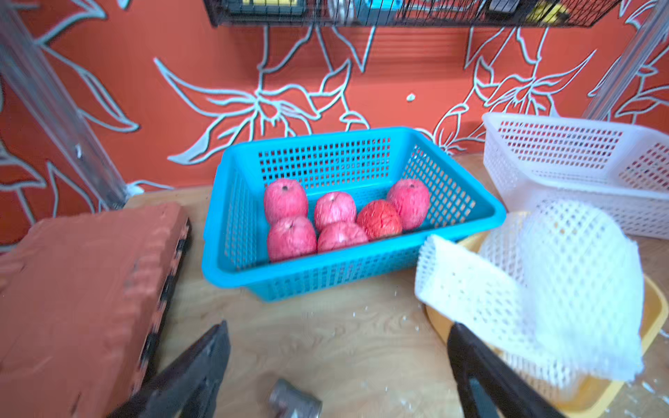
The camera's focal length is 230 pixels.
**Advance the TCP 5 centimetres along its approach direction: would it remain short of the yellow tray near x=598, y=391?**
No.

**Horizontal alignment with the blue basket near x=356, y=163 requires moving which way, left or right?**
Right.

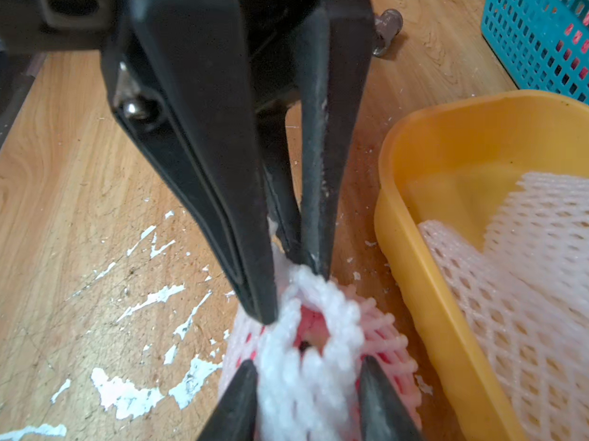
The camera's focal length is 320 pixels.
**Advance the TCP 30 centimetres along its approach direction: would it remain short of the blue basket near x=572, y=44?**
No.

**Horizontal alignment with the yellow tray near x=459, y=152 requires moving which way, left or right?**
Right.

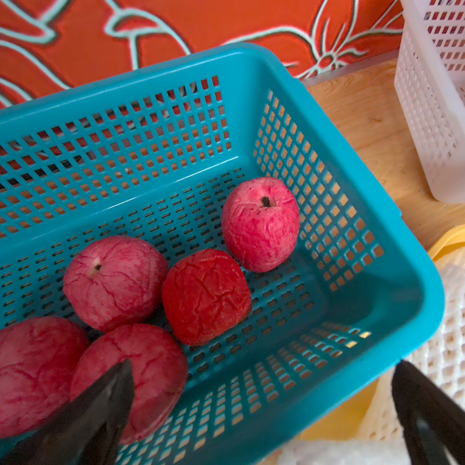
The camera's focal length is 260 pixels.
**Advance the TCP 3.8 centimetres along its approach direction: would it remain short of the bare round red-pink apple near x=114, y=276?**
Yes.

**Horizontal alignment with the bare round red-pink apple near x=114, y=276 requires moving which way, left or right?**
Left.

